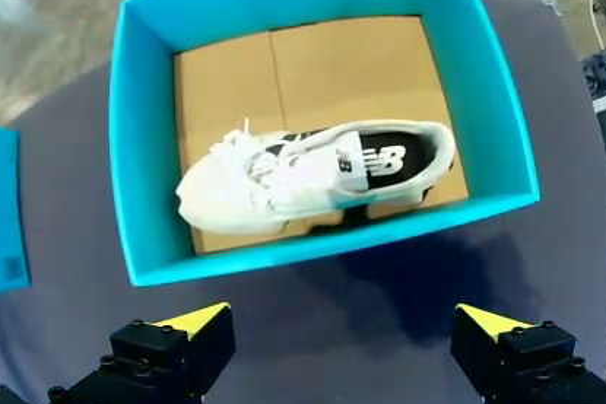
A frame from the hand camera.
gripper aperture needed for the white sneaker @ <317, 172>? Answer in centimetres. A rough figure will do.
8 cm
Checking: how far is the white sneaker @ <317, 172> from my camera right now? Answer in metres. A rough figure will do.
0.26 m
